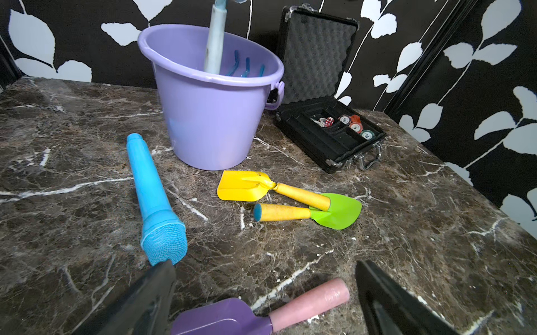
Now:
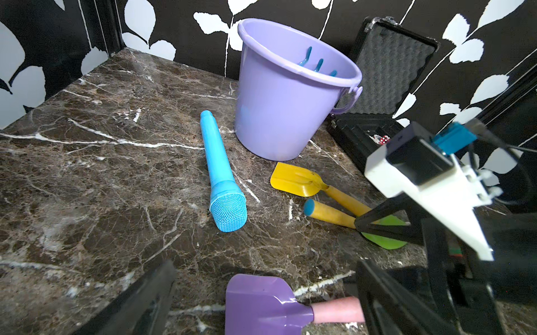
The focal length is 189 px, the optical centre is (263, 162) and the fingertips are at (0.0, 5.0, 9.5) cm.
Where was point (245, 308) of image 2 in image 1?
out of view
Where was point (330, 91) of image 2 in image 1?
[254, 92]
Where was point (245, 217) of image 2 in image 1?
[188, 243]
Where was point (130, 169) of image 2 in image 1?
[39, 226]
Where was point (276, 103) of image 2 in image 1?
[202, 114]
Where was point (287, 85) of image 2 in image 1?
[206, 94]
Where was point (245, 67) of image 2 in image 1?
[159, 81]
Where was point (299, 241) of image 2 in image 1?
[254, 249]
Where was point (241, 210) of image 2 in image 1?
[176, 241]
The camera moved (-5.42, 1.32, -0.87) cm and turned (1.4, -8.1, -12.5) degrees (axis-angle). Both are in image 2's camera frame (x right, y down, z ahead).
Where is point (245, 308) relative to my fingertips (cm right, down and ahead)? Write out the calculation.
In image 1: out of view, so can't triangulate
Estimated depth ≈ 19.5 cm
Right of the camera ≈ -1.9 cm
Down from the camera ≈ 14.2 cm
Offset = (right, down, depth) - fingertips = (-1.9, 14.2, 19.5) - (0.0, 5.0, 9.5) = (-1.9, 9.2, 10.0) cm
Between the fingers? no
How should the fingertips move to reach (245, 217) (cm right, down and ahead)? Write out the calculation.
In image 1: (188, 243)
Lens distortion: small
With the camera's turn undone = (188, 243) rotated by (-1.4, 8.1, 12.5) degrees = (201, 230)
Shift in x = 201 - 245 = -44 px
Pixels from centre = 201 - 263 = -62 px
Depth = (focal length × move right - pixels from centre × move ahead) / shift = (189 × (-5.42) - (-62) × (-0.87)) / (-44) = (-1024.38 - 53.94) / (-44) = -1078.32 / (-44) = 24.5 cm
Right of the camera ≈ -2.3 cm
Down from the camera ≈ 6.7 cm
Offset = (right, down, depth) - fingertips = (-2.3, 6.7, 24.5) - (0.0, 5.0, 9.5) = (-2.3, 1.7, 15.0) cm
Between the fingers? no
